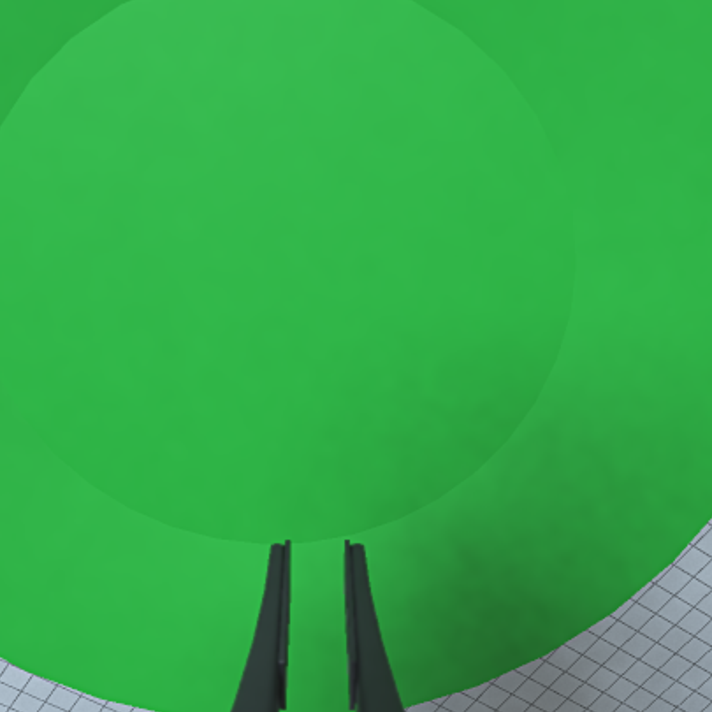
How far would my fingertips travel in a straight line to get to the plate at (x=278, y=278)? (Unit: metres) 0.099 metres
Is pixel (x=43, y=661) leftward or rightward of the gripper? Left
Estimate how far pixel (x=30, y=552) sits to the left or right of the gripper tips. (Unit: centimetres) 8.1 centimetres left
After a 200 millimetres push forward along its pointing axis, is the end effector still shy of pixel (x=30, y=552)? No
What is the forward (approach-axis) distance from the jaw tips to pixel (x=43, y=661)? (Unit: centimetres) 8.0 centimetres
